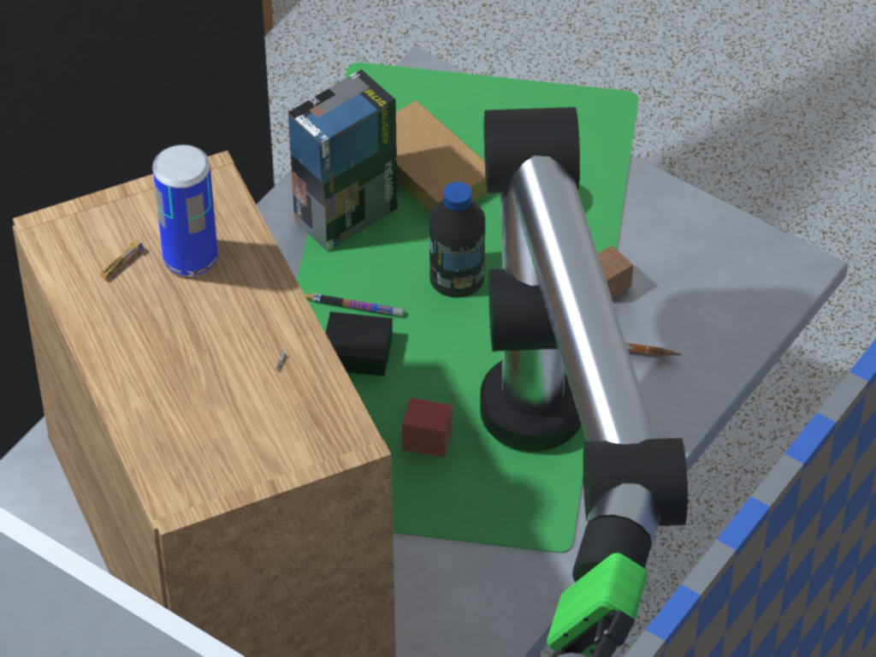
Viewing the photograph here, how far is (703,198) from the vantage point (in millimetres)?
3325

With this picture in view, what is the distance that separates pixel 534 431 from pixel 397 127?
46.4 centimetres

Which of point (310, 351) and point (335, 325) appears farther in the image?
point (335, 325)

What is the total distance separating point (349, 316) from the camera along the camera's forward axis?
10.411 feet

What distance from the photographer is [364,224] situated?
3287mm

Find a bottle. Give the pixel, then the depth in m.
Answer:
(457, 243), 3.158 m

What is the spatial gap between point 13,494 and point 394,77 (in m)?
0.719

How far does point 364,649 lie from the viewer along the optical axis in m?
2.895

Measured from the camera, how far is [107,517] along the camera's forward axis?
113.37 inches

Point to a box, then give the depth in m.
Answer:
(360, 341), 3.151 m

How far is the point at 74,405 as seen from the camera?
2.842 metres

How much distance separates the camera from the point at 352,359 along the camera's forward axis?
3.142 m

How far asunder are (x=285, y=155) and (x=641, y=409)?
1.723m

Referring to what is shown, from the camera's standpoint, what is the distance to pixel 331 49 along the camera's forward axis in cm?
459.8

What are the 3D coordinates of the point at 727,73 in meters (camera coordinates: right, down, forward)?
(0.449, -0.394, 4.562)

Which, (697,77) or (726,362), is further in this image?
(697,77)

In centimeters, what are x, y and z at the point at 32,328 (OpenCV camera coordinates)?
(-40.6, 0.0, 294.9)

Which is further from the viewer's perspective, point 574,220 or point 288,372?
point 574,220

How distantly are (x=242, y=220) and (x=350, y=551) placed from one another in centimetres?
34.5
